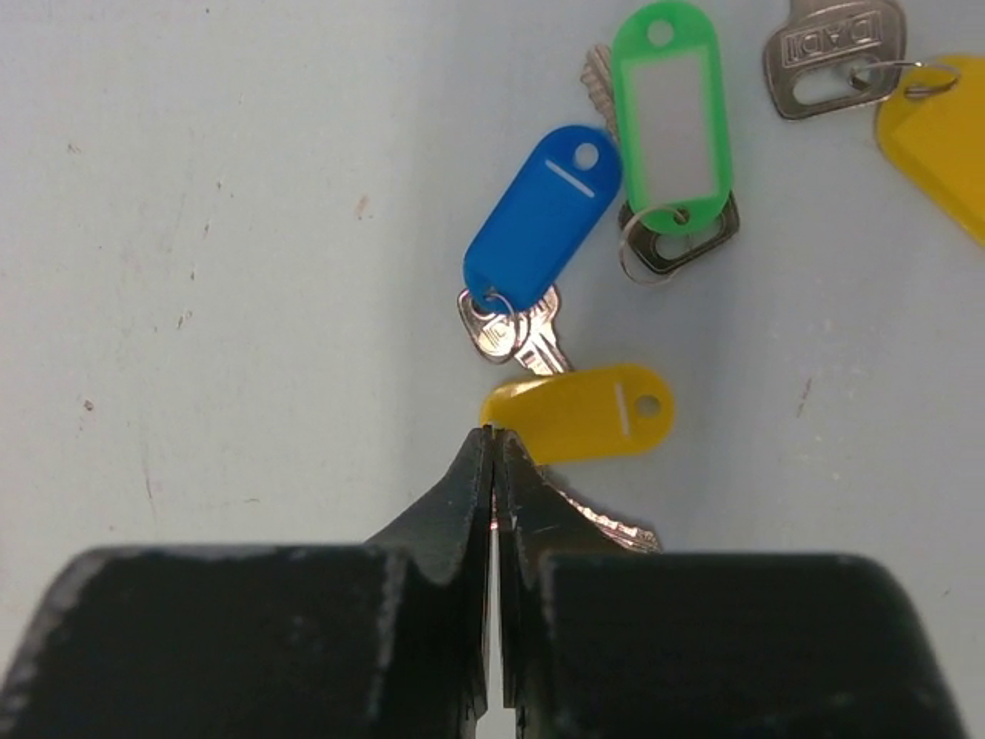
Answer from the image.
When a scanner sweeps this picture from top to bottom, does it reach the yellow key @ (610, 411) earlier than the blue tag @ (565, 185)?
no
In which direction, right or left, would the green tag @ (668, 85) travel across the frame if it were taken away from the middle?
right
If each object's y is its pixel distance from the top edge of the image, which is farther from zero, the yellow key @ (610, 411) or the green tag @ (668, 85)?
the yellow key
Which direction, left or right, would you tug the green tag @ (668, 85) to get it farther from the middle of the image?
right
